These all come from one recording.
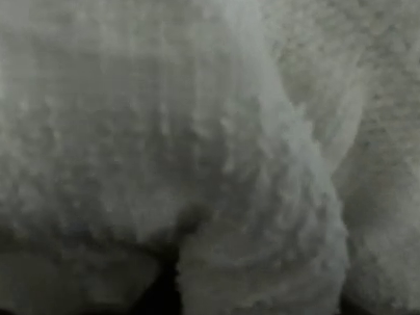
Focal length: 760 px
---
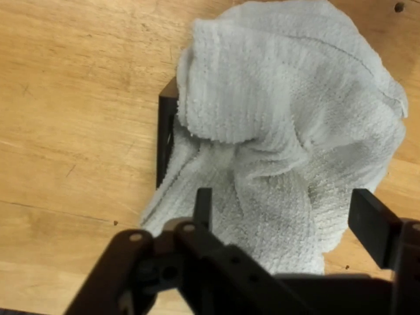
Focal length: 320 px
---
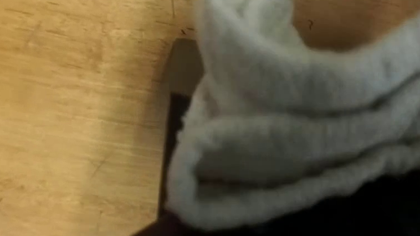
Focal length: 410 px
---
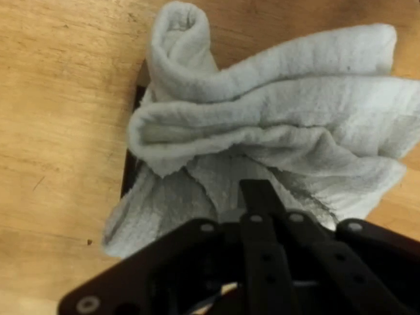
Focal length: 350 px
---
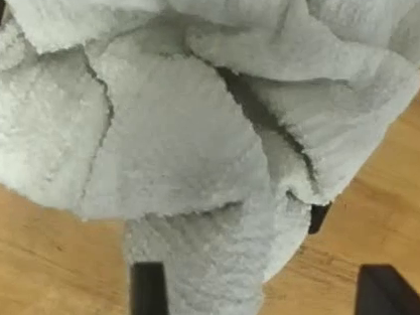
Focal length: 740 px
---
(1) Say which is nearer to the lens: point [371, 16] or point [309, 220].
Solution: point [371, 16]
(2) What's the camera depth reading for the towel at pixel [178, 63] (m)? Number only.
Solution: 0.246
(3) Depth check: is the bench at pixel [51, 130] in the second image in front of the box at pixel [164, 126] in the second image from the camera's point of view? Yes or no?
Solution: no
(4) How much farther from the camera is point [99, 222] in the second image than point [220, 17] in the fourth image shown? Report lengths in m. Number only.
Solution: 0.085
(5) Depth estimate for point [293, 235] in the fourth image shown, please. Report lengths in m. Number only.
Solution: 0.120
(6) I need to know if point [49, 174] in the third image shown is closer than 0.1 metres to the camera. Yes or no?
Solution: no
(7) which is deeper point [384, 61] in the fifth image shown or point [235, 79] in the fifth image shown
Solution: point [235, 79] in the fifth image shown
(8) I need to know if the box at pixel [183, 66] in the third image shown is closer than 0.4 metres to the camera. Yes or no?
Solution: yes
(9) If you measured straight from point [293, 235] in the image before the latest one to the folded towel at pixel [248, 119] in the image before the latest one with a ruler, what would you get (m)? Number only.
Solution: 0.062
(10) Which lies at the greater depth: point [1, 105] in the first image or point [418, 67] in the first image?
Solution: point [418, 67] in the first image
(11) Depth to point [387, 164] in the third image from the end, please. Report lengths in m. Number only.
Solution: 0.093
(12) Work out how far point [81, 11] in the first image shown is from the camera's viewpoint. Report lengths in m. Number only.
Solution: 0.124
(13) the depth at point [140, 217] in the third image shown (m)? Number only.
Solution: 0.271
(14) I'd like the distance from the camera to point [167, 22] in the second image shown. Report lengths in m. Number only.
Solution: 0.304
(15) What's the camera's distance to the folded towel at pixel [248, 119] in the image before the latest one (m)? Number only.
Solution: 0.162
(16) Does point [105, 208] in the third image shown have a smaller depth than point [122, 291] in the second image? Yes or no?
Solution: no
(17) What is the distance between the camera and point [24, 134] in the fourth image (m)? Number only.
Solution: 0.298
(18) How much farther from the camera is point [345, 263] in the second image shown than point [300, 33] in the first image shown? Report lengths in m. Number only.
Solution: 0.259
